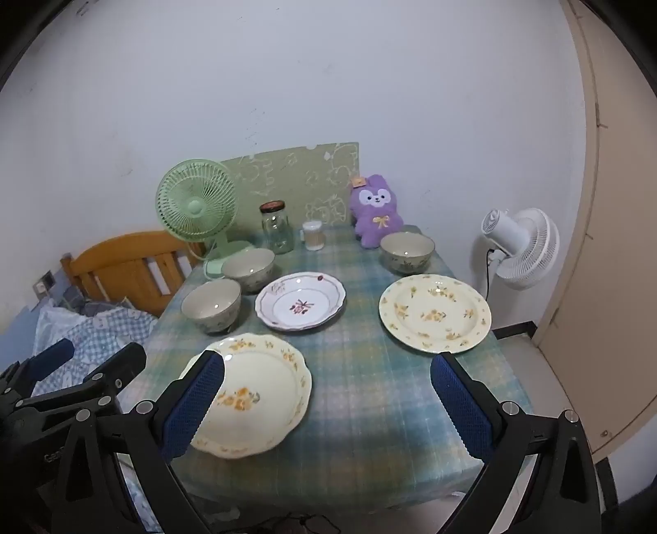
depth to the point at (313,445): 11.1 in
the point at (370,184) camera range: 26.9 in
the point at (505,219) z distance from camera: 23.0 in
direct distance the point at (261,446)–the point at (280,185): 25.4 in
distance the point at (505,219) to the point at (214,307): 31.5 in
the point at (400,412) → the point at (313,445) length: 5.0 in
